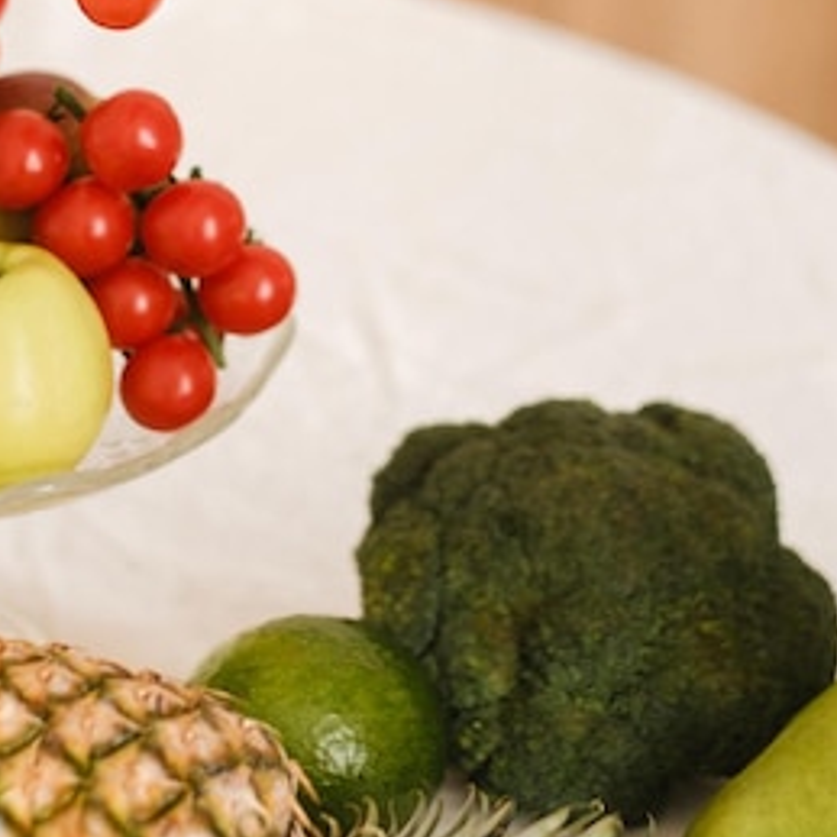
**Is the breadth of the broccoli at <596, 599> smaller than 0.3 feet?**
no

